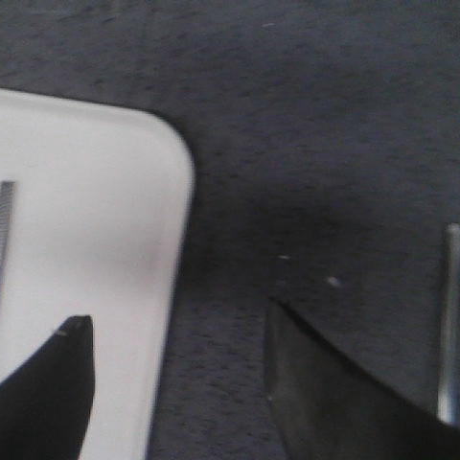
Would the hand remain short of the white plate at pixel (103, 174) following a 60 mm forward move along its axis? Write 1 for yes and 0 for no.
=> 1
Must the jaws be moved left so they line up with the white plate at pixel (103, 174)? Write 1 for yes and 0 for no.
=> 1
